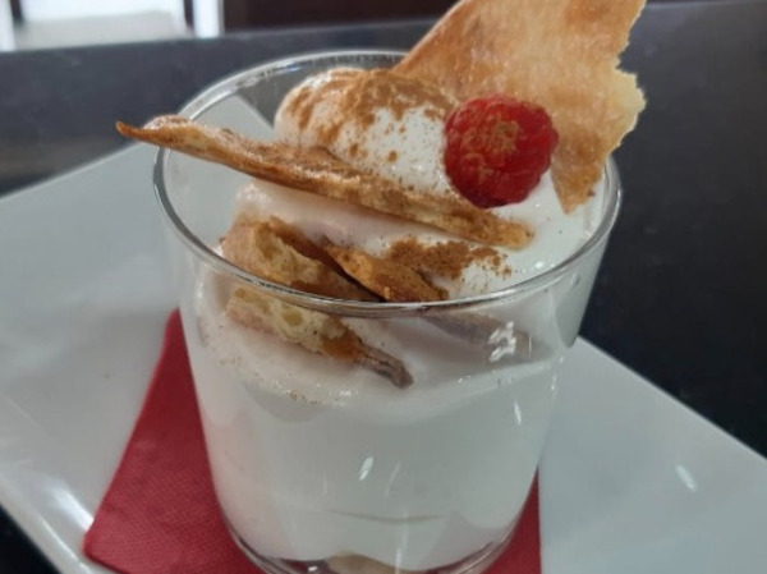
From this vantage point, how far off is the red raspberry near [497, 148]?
0.292 meters.

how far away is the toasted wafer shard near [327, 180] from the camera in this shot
0.281 meters.

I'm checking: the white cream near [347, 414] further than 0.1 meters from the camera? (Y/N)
Y.

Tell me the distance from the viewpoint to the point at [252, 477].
0.311 meters.

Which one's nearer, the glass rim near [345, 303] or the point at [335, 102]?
The glass rim near [345, 303].

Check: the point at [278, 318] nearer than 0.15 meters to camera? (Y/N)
N.

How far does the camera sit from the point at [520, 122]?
0.295 meters.

